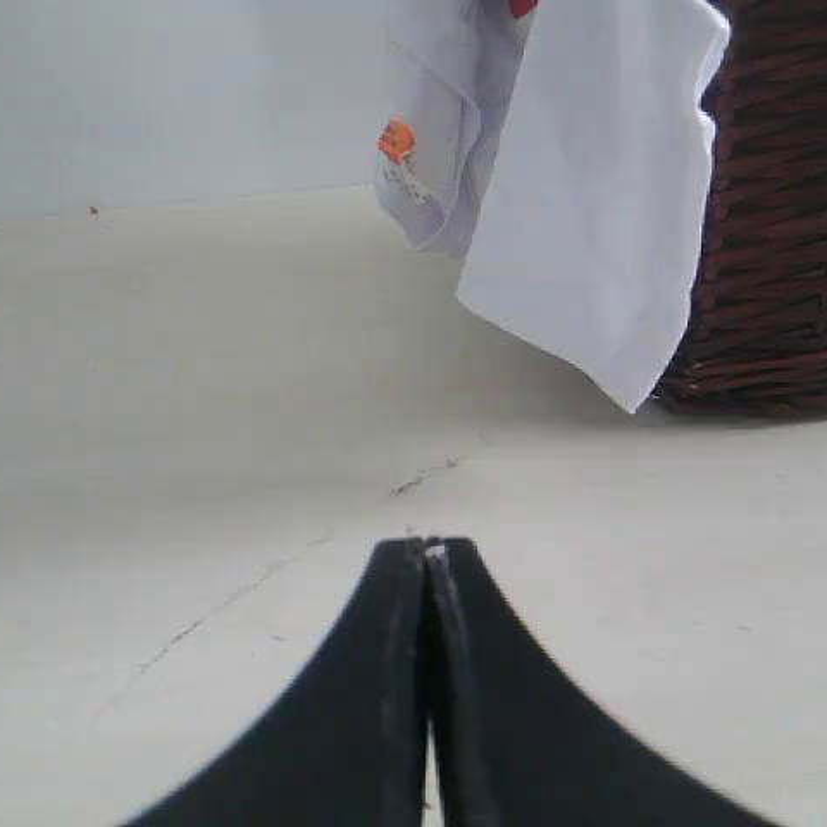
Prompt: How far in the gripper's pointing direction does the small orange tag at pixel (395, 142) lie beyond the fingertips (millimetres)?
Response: About 314 millimetres.

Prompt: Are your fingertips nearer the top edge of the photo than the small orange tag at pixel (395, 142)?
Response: No.

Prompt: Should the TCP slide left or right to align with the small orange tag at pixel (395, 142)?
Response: For the small orange tag at pixel (395, 142), it's left.

